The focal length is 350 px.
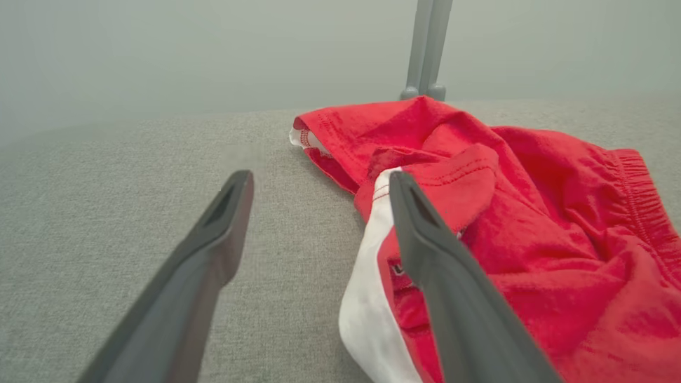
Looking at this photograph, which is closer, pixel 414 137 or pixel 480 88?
pixel 414 137

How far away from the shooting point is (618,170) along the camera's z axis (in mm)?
223

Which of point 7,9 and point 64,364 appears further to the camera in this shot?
point 7,9

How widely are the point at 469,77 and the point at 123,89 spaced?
2.099ft

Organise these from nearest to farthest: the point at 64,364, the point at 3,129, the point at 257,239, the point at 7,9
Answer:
the point at 64,364
the point at 257,239
the point at 7,9
the point at 3,129

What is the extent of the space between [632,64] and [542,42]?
0.779 feet

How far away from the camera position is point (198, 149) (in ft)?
0.984

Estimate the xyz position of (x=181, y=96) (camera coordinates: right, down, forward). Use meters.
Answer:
(-0.283, -0.170, 0.580)

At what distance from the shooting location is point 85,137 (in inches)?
12.60

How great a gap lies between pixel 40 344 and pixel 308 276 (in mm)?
145

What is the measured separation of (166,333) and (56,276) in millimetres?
198

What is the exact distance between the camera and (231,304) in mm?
188

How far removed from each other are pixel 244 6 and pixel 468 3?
377 millimetres

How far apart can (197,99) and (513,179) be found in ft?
1.790

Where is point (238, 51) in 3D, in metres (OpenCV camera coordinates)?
(-0.171, -0.236, 0.548)

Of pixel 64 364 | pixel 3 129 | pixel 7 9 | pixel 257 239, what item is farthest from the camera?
pixel 3 129

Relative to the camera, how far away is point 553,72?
696mm

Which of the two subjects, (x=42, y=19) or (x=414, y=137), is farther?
(x=42, y=19)

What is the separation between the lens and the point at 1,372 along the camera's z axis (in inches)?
6.12

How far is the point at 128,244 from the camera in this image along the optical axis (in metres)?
0.216

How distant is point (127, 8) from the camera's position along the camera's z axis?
1.546 ft

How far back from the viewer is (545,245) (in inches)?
7.12

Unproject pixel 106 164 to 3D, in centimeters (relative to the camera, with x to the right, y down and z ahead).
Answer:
(-20.6, -2.3, 28.4)
